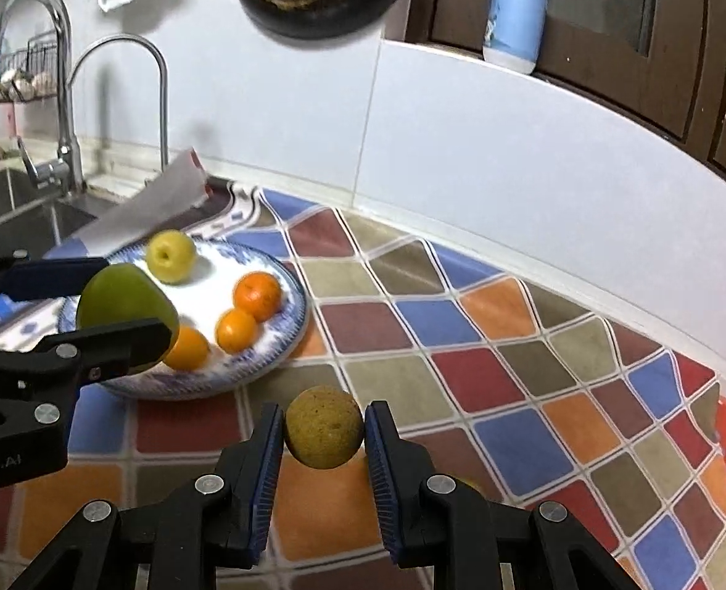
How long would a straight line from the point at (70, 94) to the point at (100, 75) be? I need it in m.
0.099 meters

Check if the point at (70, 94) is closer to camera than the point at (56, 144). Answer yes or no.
yes

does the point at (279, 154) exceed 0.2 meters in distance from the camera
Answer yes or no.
yes

